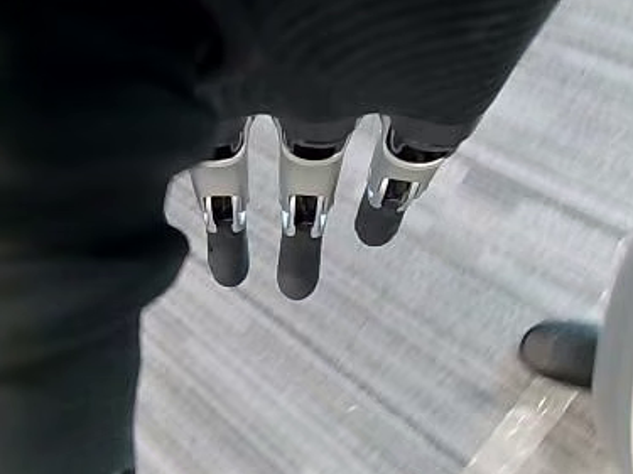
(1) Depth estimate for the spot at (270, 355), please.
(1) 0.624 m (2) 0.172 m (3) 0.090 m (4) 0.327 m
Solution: (1) 0.624 m
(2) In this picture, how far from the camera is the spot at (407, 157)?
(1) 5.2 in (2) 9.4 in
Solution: (1) 5.2 in
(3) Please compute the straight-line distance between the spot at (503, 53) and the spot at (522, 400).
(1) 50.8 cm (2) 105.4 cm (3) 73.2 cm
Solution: (1) 50.8 cm
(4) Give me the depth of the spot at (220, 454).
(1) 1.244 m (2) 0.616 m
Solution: (2) 0.616 m
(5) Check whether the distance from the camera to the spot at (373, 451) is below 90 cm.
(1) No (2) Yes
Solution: (2) Yes
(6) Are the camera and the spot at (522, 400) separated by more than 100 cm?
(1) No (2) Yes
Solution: (1) No
